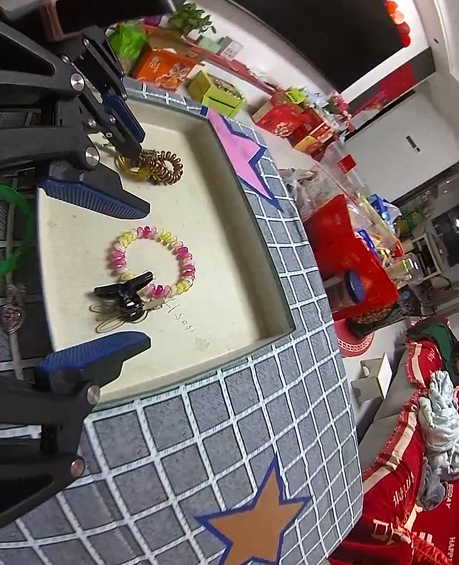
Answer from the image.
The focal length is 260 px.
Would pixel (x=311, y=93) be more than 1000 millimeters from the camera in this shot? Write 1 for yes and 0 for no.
1

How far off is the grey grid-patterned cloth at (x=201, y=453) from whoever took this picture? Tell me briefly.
The depth is 179 millimeters.

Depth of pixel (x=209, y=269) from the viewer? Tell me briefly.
About 250 millimeters.

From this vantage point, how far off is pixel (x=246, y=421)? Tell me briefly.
218 millimeters from the camera.

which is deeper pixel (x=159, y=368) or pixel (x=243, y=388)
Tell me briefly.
The more distant is pixel (x=243, y=388).

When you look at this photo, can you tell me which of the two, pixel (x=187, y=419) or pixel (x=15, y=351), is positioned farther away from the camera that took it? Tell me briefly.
pixel (x=187, y=419)

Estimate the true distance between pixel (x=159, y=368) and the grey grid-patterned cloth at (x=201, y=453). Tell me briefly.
Around 79 millimeters.

